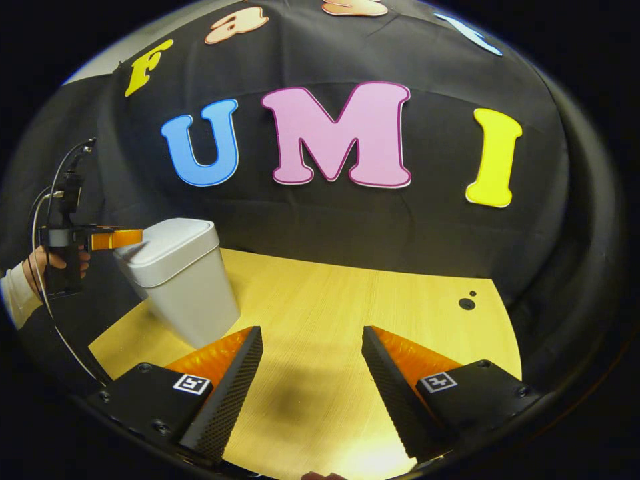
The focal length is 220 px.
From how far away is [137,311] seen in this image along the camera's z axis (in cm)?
49.9

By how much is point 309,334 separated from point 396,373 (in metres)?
0.437

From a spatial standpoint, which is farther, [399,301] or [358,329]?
[399,301]

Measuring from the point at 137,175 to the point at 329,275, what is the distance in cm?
95.6

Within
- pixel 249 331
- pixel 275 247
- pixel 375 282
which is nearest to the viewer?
pixel 249 331

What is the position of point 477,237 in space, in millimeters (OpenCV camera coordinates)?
(456, -12, 491)

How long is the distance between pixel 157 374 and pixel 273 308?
0.526 m

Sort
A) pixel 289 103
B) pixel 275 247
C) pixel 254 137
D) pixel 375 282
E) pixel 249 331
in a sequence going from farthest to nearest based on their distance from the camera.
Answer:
pixel 275 247 > pixel 375 282 > pixel 254 137 > pixel 289 103 > pixel 249 331

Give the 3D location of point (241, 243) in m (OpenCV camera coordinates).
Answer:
(-0.301, 0.012, 0.778)

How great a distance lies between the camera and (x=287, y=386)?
335 millimetres

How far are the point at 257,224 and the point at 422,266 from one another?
0.569 m

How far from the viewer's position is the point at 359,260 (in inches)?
26.74

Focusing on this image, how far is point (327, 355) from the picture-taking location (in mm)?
413

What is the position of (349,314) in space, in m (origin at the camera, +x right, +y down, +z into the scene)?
(0.082, 0.223, 0.529)

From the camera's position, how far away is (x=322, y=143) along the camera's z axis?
473 millimetres

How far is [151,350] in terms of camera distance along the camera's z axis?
37.0 centimetres

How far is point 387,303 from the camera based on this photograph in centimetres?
55.6

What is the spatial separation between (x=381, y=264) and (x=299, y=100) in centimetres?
59.3

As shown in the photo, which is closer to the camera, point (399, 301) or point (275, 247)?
point (399, 301)

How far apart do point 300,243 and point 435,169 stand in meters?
0.484

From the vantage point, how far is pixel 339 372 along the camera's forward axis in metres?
0.368

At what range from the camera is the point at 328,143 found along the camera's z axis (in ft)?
1.537

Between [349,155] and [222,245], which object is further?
[222,245]
